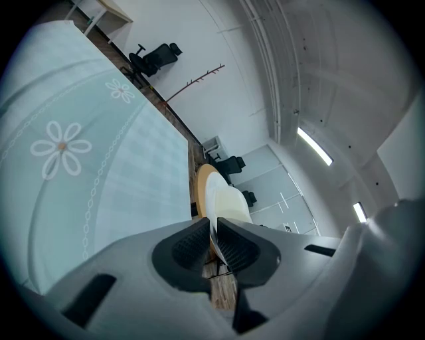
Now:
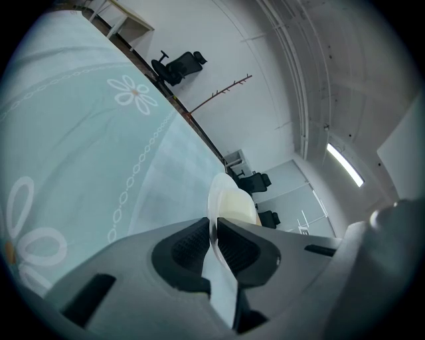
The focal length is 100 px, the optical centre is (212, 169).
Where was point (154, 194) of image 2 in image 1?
[131, 139]
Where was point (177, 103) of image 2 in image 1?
[154, 92]
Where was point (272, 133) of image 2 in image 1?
[246, 119]
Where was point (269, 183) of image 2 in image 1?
[244, 165]
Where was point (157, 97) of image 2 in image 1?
[134, 91]
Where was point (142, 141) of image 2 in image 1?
[126, 116]
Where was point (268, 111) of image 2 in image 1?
[242, 98]
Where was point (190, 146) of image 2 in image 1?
[156, 122]
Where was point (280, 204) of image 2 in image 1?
[256, 185]
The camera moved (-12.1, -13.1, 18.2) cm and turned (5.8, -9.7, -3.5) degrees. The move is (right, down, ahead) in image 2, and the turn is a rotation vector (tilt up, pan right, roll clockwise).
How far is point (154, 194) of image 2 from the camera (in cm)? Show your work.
Same point in image 1: (131, 139)
Lens distortion: too large to triangulate
Depth by eye ≈ 15.8 cm
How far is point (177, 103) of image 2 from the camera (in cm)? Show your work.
Same point in image 1: (154, 92)
Lens distortion: too large to triangulate
Depth by eye ≈ 202.4 cm
